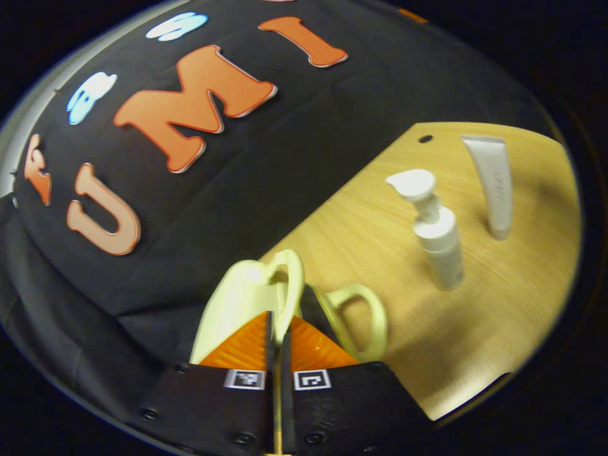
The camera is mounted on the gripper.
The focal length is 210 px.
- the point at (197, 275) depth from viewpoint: 0.676 m.
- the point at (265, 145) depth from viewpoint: 0.530 m.
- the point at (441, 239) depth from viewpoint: 0.152 m.
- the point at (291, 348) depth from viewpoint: 0.092 m.
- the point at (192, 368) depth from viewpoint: 0.056 m.
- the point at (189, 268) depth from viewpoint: 0.649 m.
